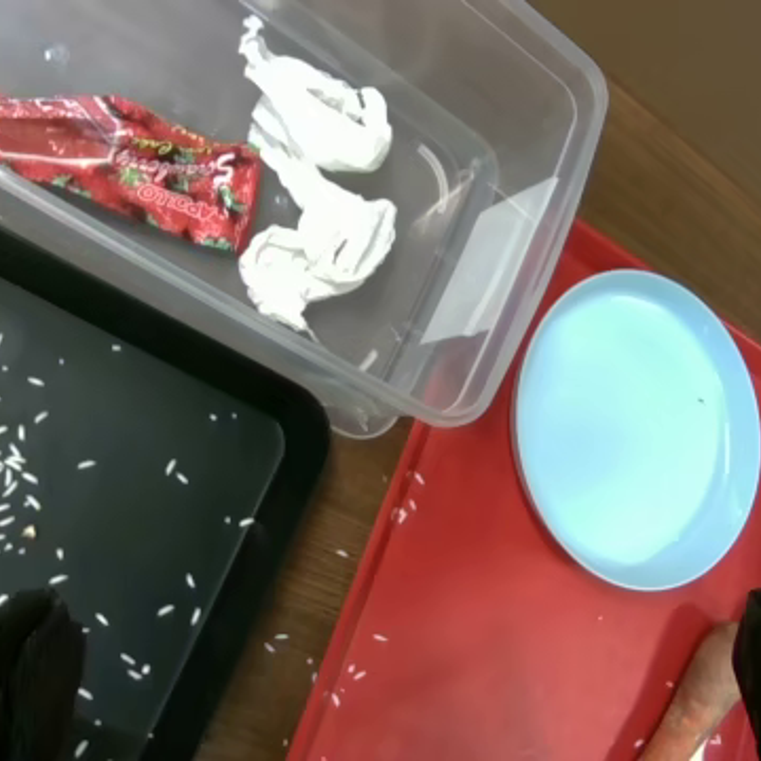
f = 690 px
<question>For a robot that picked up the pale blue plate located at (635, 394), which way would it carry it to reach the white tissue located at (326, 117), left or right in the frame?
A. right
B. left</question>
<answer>B</answer>
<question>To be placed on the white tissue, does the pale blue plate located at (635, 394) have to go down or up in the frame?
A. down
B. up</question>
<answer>B</answer>
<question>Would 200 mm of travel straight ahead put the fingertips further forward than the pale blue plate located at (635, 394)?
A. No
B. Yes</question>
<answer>A</answer>
